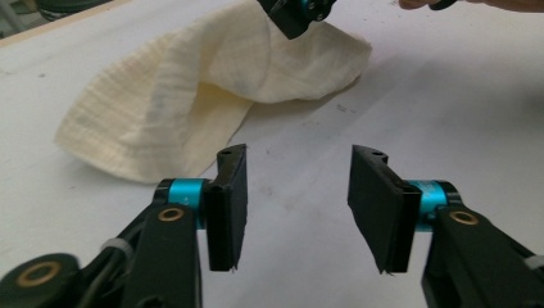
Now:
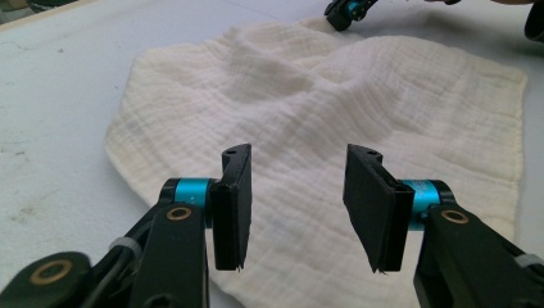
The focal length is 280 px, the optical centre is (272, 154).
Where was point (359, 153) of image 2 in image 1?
on the gripper
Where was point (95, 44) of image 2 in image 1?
[78, 67]
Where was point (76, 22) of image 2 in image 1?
[62, 42]
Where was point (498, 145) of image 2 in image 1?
[511, 195]
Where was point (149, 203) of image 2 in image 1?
hidden
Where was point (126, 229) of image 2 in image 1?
hidden
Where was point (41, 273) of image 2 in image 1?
on the gripper
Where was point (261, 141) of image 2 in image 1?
hidden
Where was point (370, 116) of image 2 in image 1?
hidden
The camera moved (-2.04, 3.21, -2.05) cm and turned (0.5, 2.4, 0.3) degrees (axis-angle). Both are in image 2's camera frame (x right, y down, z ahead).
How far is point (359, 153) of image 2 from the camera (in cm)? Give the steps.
Same point in image 1: it moves with the camera, so can't triangulate
Depth ≈ 9.7 cm
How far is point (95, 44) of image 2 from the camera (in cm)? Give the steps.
Same point in image 1: (78, 67)
Lens distortion: small
With the camera's turn undone = (78, 67) rotated by (-0.5, -2.4, -0.3) degrees = (60, 68)
Shift in x = 60 - 95 = -35 px
Pixels from centre = 60 - 272 = -212 px
Depth = (focal length × move right - pixels from centre × move ahead) / shift = (280 × (-2.04) - (-212) × (-2.05)) / (-35) = (-571.2 - 434.6) / (-35) = -1005.8 / (-35) = 28.7 cm
